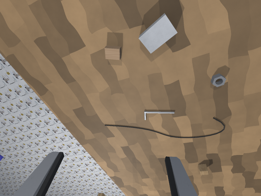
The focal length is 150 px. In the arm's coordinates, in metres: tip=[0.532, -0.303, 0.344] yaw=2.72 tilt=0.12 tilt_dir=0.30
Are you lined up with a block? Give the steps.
Block: pixel (157, 33)
Going straight down, the gripper lands at: (141, 39)
Offset right in the picture ~ 0.031 m
Offset up in the picture ~ 0.018 m
Picture right, in the arm's axes = (cos(yaw), sin(yaw)) = (cos(2.72), sin(2.72)) = (-0.912, 0.409)
Picture up, in the arm's axes = (-sin(yaw), cos(yaw)) = (-0.409, -0.912)
Move = offset right * picture right + offset up * picture up = 0.031 * (-0.912, 0.409) + 0.018 * (-0.409, -0.912) = (-0.036, -0.004) m
Goal = tip + move = (0.532, -0.303) + (-0.036, -0.004) = (0.496, -0.307) m
Length of the move = sqrt((-0.036)**2 + (-0.004)**2) = 0.036 m
Lined up (within 0.02 m)? 0.036 >= 0.02, so no
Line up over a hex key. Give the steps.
Hex key: pixel (156, 112)
Going straight down, the gripper lands at: (141, 39)
Offset right in the picture ~ 0.057 m
Offset up in the picture ~ -0.199 m
Picture right, in the arm's axes = (cos(yaw), sin(yaw)) = (cos(2.72), sin(2.72)) = (-0.912, 0.409)
Picture up, in the arm's axes = (-sin(yaw), cos(yaw)) = (-0.409, -0.912)
Move = offset right * picture right + offset up * picture up = 0.057 * (-0.912, 0.409) + (-0.199) * (-0.409, -0.912) = (0.029, 0.205) m
Goal = tip + move = (0.532, -0.303) + (0.029, 0.205) = (0.561, -0.098) m
Length of the move = sqrt(0.029**2 + 0.205**2) = 0.207 m
Already lined up (within 0.02 m)? 0.207 >= 0.02, so no
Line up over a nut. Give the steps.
Nut: pixel (220, 82)
Going straight down, the gripper lands at: (141, 39)
Offset right in the picture ~ 0.192 m
Offset up in the picture ~ -0.086 m
Picture right, in the arm's axes = (cos(yaw), sin(yaw)) = (cos(2.72), sin(2.72)) = (-0.912, 0.409)
Picture up, in the arm's axes = (-sin(yaw), cos(yaw)) = (-0.409, -0.912)
Move = offset right * picture right + offset up * picture up = 0.192 * (-0.912, 0.409) + (-0.086) * (-0.409, -0.912) = (-0.140, 0.157) m
Goal = tip + move = (0.532, -0.303) + (-0.140, 0.157) = (0.392, -0.146) m
Length of the move = sqrt((-0.140)**2 + 0.157**2) = 0.210 m
Already lined up (within 0.02 m)? 0.210 >= 0.02, so no
